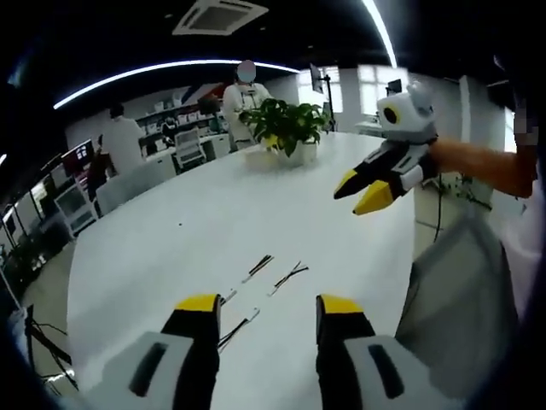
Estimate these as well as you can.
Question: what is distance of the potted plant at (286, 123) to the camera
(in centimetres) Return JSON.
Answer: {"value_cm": 70}

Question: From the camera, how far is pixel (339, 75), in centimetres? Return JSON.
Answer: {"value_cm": 437}

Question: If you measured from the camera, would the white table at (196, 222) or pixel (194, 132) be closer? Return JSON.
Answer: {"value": "white table at (196, 222)"}

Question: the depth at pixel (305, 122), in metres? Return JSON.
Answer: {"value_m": 0.68}

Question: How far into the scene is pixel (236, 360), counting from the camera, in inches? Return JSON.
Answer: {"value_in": 7}

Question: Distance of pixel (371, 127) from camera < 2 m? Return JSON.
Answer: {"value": false}

